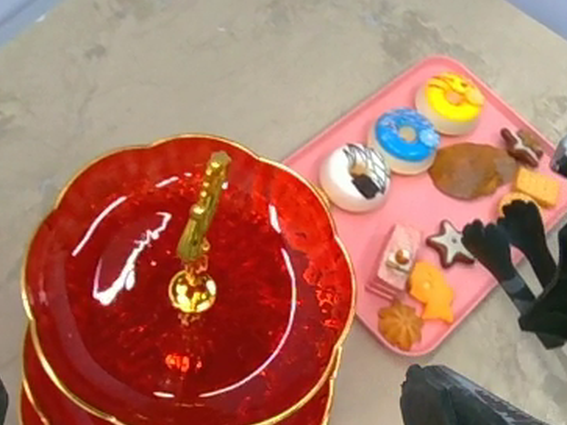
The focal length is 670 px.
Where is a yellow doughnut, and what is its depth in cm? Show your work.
Pixel: (449, 99)
Edge pixels: (429, 80), (475, 126)
Size in pixels = √((475 - 429)² + (126 - 80)²) = 65 px
True size ≈ 6.7 cm
Distance from the camera = focal length · true size / size in pixels = 670 · 6.7 / 65 = 69.1 cm
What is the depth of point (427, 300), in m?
0.60
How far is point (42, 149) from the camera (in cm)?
61.8
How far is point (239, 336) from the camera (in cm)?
32.8
